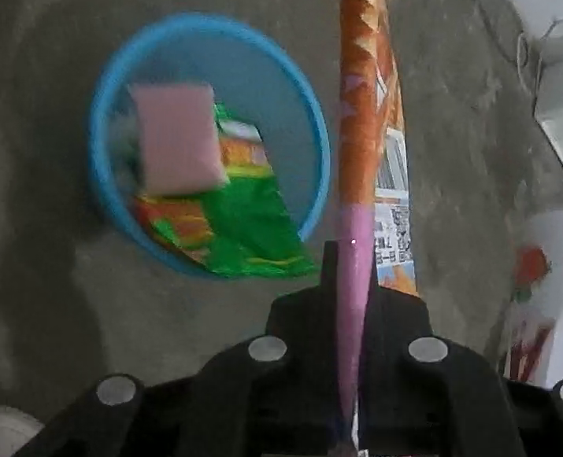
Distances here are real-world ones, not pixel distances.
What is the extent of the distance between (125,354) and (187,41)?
38.0cm

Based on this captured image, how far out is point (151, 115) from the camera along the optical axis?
44.2 cm

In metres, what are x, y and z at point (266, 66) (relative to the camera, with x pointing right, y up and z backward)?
(-0.018, 0.174, -0.503)

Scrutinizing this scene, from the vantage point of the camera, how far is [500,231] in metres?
1.066

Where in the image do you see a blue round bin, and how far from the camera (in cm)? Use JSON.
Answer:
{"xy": [309, 141], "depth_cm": 53.6}

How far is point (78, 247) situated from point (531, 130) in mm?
1193

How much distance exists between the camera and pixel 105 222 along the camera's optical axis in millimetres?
577

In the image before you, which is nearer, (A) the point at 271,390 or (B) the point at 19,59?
(A) the point at 271,390

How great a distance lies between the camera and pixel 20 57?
1.706 feet

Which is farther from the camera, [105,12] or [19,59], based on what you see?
[105,12]

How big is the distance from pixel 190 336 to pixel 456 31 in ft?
3.021

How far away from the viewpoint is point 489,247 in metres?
1.036

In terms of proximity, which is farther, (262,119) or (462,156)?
(462,156)

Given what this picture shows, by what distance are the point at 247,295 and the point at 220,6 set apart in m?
0.435

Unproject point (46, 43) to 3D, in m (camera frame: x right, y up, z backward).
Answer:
(-0.312, 0.219, -0.539)

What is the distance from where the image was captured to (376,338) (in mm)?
88

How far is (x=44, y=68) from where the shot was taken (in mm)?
538

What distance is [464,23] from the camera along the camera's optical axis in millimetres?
1079

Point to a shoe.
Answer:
(5, 433)

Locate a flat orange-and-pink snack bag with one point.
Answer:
(364, 31)
